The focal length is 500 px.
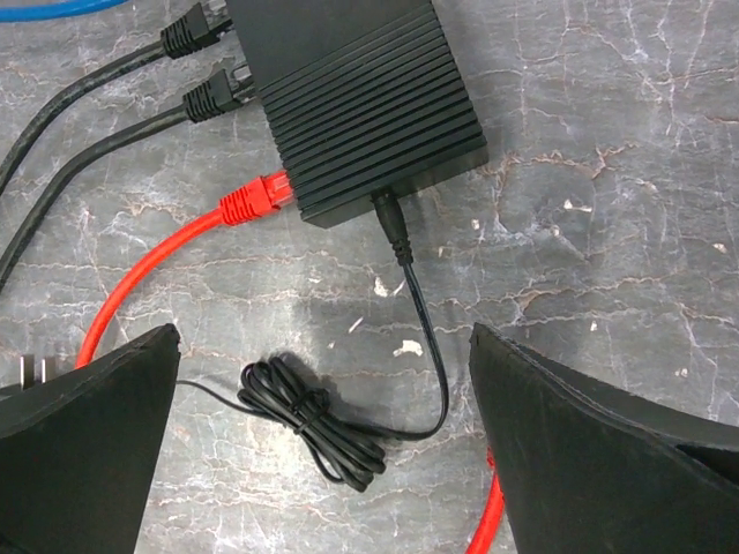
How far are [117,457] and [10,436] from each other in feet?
0.124

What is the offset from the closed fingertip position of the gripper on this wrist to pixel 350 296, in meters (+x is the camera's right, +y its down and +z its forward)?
(0.006, -0.010, 0.047)

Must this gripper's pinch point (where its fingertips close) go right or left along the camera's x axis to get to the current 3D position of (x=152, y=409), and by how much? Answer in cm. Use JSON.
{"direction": "left", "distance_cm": 4.1}

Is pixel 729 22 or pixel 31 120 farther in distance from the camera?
pixel 31 120

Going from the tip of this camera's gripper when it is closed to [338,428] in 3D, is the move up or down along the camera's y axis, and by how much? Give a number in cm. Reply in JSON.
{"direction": "down", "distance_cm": 4.0}

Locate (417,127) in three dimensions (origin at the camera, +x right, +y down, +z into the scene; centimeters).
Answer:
(1.5, -4.8, 16.1)

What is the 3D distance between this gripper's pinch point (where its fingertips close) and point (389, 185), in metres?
0.055

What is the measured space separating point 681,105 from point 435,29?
84 millimetres

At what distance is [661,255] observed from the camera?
0.568 feet

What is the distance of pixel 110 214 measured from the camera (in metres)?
0.218

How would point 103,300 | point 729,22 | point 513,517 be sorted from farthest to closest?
point 103,300, point 729,22, point 513,517

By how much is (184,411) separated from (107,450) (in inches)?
4.77

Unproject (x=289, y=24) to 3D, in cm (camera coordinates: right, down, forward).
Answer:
(-2.8, -8.7, 17.0)

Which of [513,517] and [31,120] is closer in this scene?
[513,517]

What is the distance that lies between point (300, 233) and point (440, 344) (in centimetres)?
6.9

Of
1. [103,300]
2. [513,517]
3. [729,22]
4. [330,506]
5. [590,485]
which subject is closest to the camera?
[590,485]

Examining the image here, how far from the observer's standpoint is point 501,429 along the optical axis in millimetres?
125

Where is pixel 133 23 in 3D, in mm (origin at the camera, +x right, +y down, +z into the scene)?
(-105, -113, 213)

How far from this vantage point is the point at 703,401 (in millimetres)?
172

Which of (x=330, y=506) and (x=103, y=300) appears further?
(x=103, y=300)

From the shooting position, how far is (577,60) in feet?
0.579

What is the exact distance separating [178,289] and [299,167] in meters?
0.085

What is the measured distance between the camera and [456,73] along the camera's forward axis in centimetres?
15.9

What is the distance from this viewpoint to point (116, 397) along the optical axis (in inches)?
4.00

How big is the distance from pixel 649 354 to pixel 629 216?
47 millimetres

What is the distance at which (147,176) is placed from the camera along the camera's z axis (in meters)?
0.214

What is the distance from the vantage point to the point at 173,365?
14.1 cm
